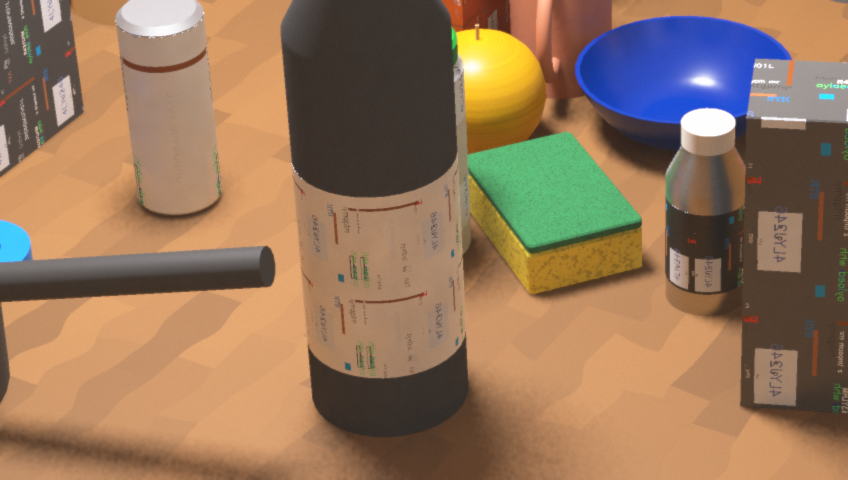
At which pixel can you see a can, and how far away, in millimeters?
[169,105], 1611 millimeters

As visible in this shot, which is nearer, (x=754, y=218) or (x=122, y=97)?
(x=754, y=218)

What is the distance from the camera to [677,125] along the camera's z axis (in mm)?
1645

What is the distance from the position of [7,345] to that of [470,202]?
0.296 m

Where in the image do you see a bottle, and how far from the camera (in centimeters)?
(705, 217), 150.6 centimeters

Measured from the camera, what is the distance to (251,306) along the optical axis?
1573mm

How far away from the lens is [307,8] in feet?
4.415

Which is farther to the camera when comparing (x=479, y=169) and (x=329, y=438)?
(x=479, y=169)

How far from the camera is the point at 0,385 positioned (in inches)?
59.10

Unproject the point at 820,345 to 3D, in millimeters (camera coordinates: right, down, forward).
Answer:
(213, 57, 1437)

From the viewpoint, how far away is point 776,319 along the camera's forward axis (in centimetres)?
143.3

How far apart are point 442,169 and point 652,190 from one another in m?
0.301

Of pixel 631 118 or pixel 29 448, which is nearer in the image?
pixel 29 448

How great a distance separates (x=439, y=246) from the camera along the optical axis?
1.410 metres

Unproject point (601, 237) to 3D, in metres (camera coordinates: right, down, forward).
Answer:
(0.104, -0.001, 1.565)

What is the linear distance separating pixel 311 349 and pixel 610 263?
8.29 inches

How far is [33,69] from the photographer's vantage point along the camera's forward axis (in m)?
1.711

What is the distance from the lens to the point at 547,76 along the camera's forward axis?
1.715 m

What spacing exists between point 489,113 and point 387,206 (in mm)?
287
